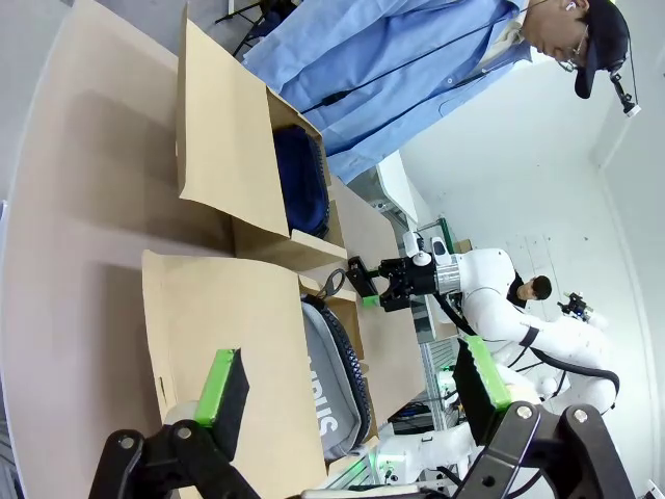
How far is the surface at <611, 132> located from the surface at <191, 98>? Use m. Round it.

3.92 meters.

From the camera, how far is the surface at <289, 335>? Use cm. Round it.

40 centimeters.

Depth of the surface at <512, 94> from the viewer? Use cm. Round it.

261 centimeters.

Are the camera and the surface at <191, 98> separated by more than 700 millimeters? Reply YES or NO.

NO.

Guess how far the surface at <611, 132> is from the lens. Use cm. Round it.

281 centimeters.

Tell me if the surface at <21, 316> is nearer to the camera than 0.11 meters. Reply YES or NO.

NO.

